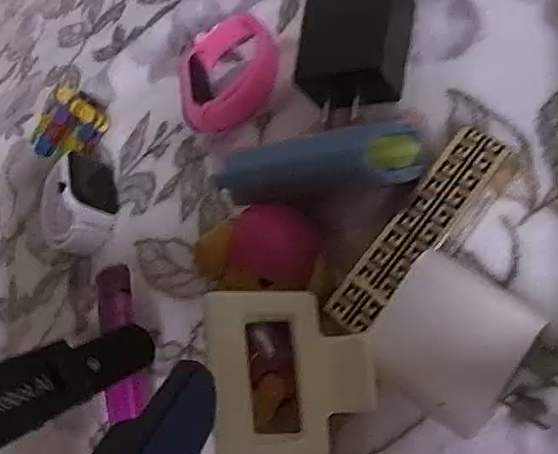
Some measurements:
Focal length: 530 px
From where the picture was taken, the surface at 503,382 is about 0.125 metres away.
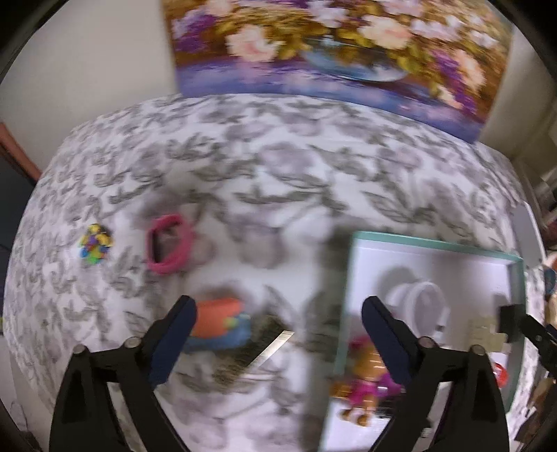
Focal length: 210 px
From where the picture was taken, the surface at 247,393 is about 0.154 metres away.
